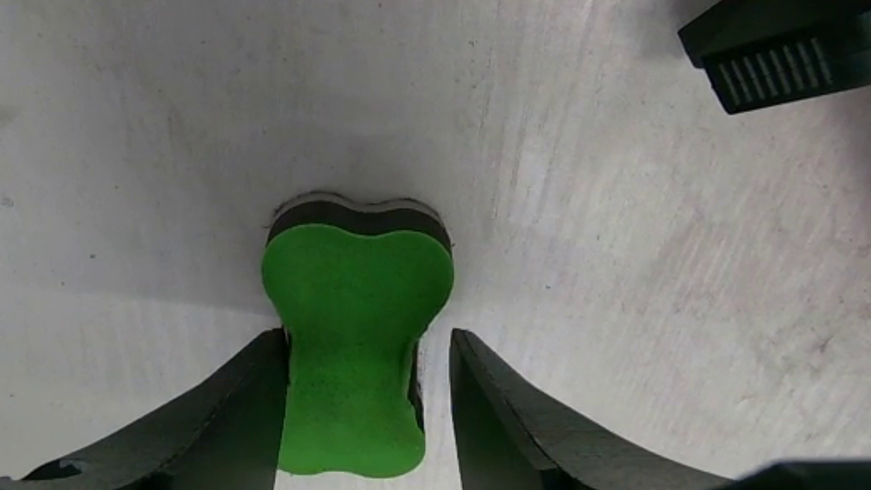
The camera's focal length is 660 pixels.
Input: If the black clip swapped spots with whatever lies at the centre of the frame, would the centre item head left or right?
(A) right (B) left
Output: A
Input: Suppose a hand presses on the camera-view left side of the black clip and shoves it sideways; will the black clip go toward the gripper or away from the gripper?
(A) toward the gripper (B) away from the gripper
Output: B
